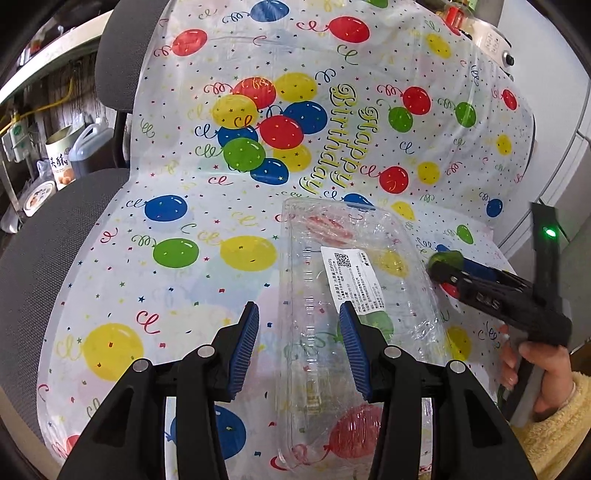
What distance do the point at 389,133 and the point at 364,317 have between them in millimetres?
241

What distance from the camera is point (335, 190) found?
11.96 inches

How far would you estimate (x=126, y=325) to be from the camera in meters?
0.12

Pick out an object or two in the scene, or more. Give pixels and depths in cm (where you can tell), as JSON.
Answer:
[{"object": "white appliance", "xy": [495, 44]}, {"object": "clear plastic clamshell box", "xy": [369, 281]}, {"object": "black mesh chair", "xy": [44, 266]}, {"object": "balloon-print cloth", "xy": [185, 281], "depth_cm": 16.4}, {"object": "canister", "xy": [61, 159]}, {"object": "jug", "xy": [91, 148]}]

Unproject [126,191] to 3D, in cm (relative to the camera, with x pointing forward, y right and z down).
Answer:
(21.9, -21.6, -7.6)

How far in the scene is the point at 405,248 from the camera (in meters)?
0.25

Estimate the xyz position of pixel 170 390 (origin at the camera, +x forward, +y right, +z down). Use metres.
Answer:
(0.062, -0.046, 0.050)

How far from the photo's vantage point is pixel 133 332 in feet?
0.41

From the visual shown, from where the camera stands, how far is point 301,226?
0.23 meters

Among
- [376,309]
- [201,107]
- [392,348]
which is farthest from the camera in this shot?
[201,107]

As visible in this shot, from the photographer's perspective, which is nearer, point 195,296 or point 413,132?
point 195,296

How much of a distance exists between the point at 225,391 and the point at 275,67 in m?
0.29

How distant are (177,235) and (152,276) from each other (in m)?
0.05

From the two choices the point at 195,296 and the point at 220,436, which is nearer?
the point at 220,436

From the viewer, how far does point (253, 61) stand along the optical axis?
18.9 cm

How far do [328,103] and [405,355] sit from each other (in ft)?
0.87

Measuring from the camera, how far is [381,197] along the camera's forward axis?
1.057 feet

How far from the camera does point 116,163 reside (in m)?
0.27
